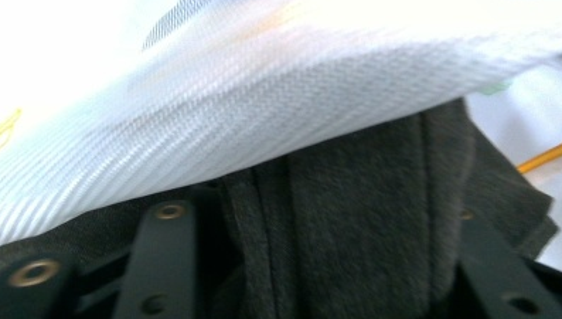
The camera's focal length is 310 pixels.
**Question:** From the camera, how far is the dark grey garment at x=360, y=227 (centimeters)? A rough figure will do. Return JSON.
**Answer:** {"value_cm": 6}

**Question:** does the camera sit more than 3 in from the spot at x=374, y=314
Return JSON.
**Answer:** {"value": false}

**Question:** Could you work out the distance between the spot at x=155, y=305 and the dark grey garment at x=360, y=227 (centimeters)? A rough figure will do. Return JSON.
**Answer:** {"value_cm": 4}

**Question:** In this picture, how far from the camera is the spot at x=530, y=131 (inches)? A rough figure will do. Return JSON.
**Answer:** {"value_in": 9}

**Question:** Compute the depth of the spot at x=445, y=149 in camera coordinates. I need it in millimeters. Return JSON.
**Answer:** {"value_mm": 61}

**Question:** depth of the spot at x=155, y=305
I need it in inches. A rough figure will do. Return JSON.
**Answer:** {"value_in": 2}

